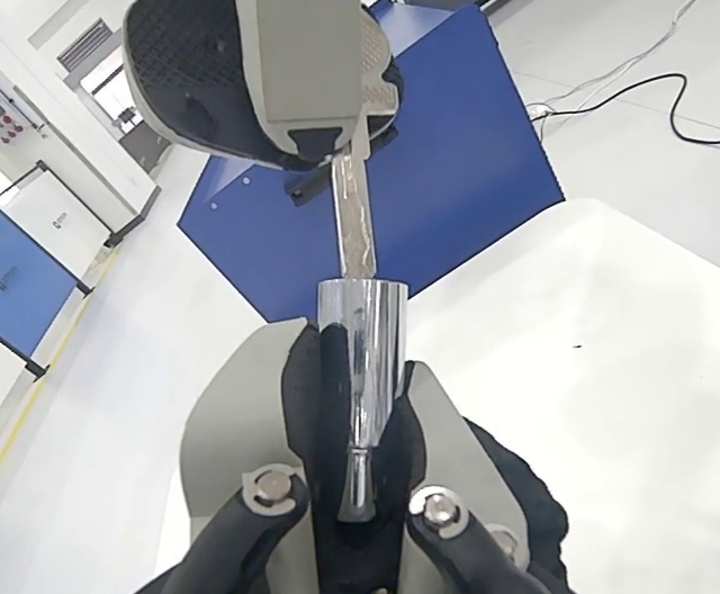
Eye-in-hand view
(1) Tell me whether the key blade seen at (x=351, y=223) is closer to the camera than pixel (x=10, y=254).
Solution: Yes.
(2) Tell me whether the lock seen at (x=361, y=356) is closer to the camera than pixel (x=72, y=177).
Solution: Yes.
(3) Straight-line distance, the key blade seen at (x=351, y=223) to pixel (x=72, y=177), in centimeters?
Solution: 653.8 cm.
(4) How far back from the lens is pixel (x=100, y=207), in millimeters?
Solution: 6101 mm.
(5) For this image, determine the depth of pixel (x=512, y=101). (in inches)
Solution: 24.7 in.
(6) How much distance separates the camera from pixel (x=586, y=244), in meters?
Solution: 0.535 m.
